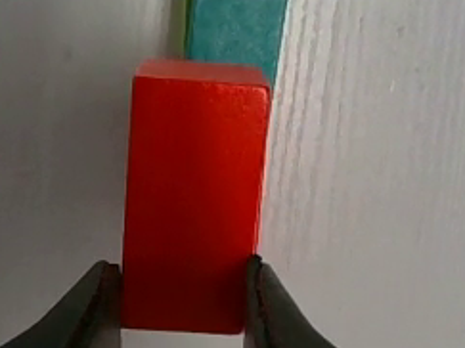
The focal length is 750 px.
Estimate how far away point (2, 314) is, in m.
0.26
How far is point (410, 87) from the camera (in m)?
0.25
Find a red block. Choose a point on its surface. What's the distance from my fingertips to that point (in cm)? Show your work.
Where the fingertips would meet: at (184, 280), depth ≈ 14.9 cm
Red block: at (198, 152), depth ≈ 13.7 cm
Forward = object depth - fingertip depth = 13.7 - 14.9 = -1.2 cm
Right of the fingertips ≈ 0.3 cm
Down from the fingertips ≈ -2.5 cm
Total distance = √(forward² + right² + down²) = √((-1.2)² + 0.3² + (-2.5)²) = 2.8 cm
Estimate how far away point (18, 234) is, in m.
0.25
